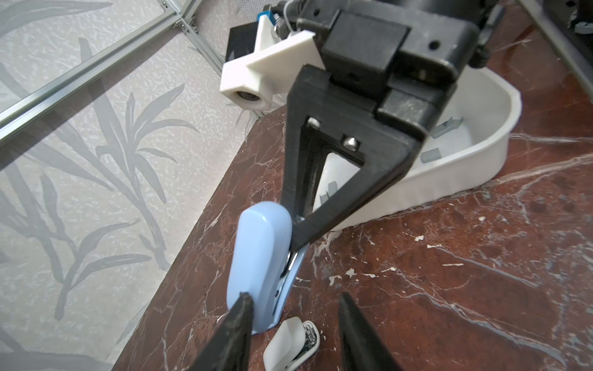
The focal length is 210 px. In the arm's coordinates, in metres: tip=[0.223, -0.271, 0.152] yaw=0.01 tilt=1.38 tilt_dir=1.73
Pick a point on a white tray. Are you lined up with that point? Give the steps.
White tray: pixel (510, 106)
Where the gripper would land if lowered straight down: (401, 365)
Error right in the image ≈ 0.162 m
Error up in the image ≈ 0.123 m
Image right, in the arm's axes = (cos(yaw), sin(yaw)) = (cos(0.01), sin(0.01)) = (1.000, 0.010)
Image up, in the arm's axes = (-sin(yaw), cos(yaw)) = (-0.010, 1.000)
Move = error right × image right + error up × image up = 0.162 × (1.000, 0.010) + 0.123 × (-0.010, 1.000) = (0.161, 0.125) m
Target = tip + move = (0.223, -0.271) + (0.161, 0.125) = (0.384, -0.146) m
Length of the move = √(0.161² + 0.125²) = 0.204 m
Lined up (within 0.02 m)? 0.204 ≥ 0.02, so no
